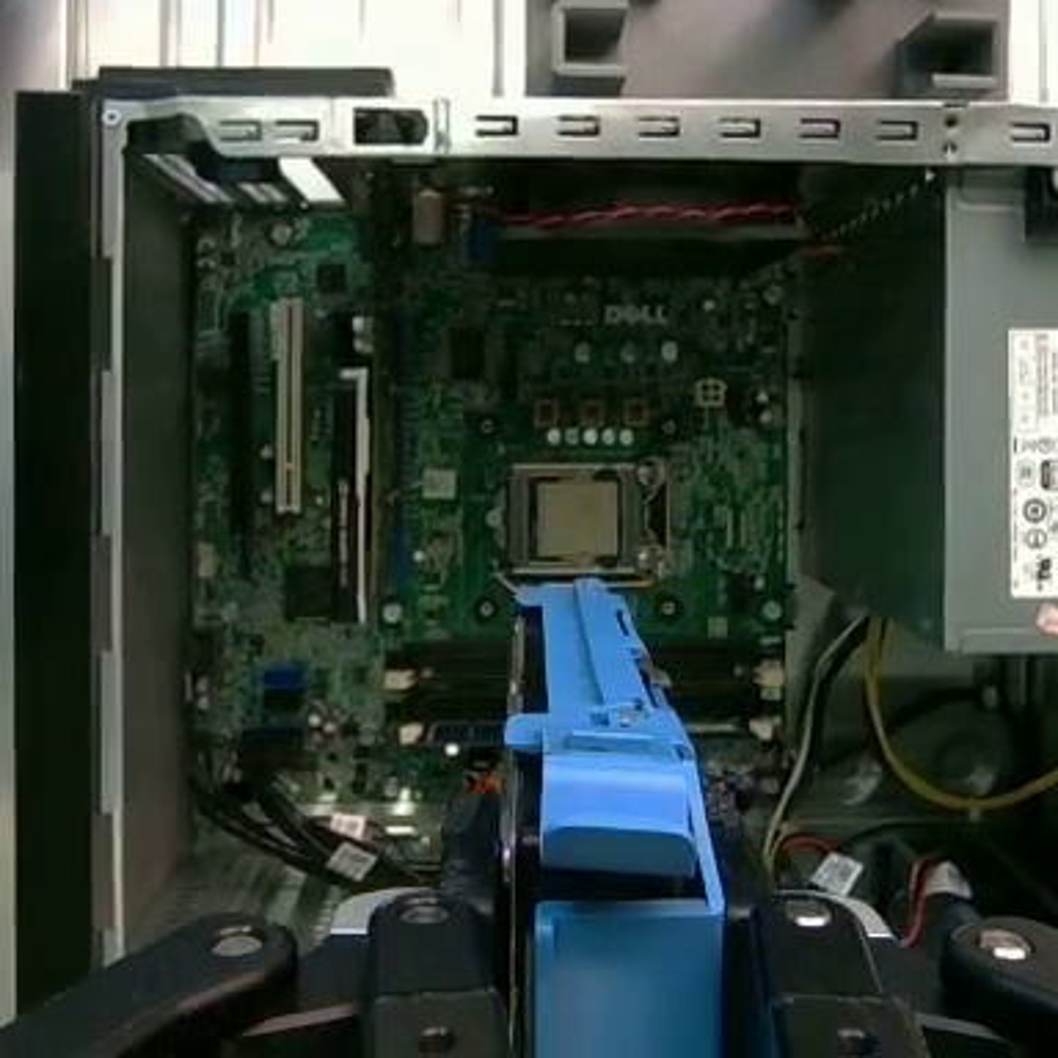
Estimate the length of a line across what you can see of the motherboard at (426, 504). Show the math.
Actual span ≈ 24.3 cm
Opposite edges: (194, 504), (786, 504)
Apparent span = 786 − 194 = 592 px
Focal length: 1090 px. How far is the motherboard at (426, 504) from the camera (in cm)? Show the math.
Depth = focal length × actual span / apparent span = 1090 × 24.3 / 592 = 44.7 cm
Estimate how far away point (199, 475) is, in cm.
44.3
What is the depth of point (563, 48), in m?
0.42
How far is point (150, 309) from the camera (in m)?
0.37
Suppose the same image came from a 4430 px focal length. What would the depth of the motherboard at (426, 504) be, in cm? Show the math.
Depth = focal length × actual span / apparent span = 4430 × 24.3 / 592 = 181.8 cm
